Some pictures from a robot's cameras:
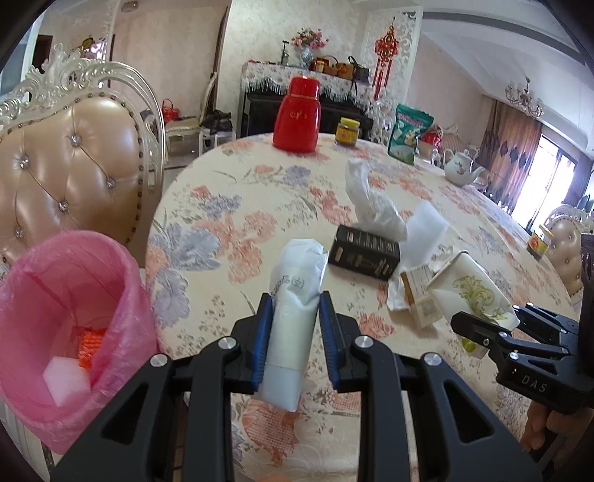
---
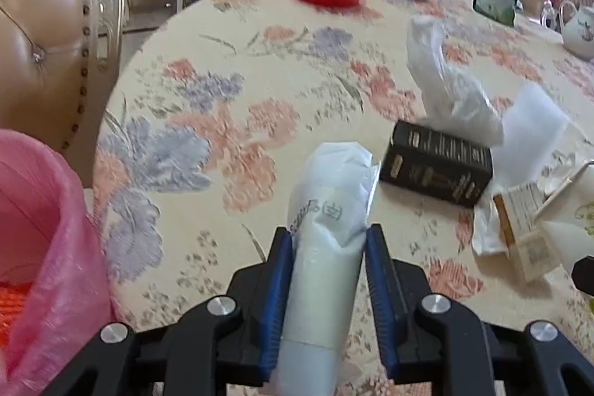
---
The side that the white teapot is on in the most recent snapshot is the right.
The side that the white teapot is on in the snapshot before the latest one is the right.
